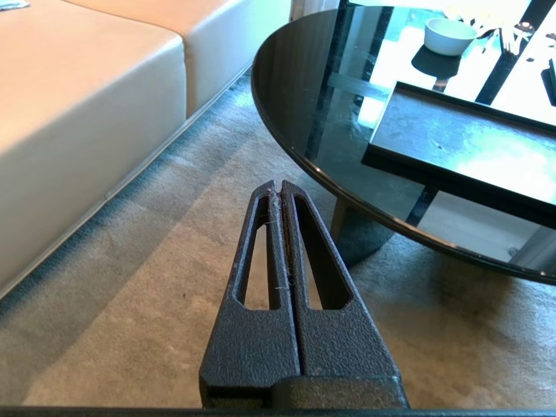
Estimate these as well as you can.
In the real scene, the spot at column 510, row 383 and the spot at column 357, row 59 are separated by 78.6 centimeters, point to point.
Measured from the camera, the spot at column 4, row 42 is 76.7 centimeters away.
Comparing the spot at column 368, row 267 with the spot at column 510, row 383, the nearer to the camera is the spot at column 510, row 383.
